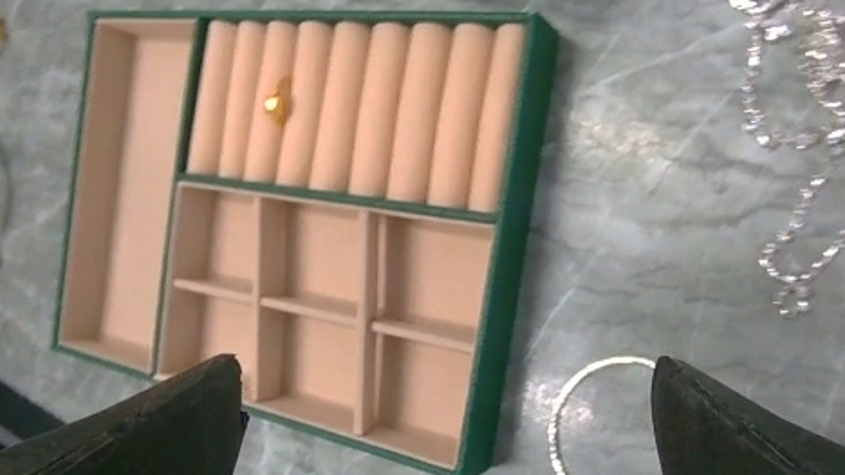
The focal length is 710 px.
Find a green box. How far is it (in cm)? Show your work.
Position in the image: (362, 307)
Edge pixels: (280, 422), (325, 12)
Apparent size = sqrt((325 - 280)^2 + (422 - 12)^2) = 412 px
Real size: about 15.4 cm
Distance = focal length * real size / apparent size = 710 * 15.4 / 412 = 26.5 cm
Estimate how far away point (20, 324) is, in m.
0.373
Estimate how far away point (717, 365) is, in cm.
22.3
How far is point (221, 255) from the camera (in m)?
0.303
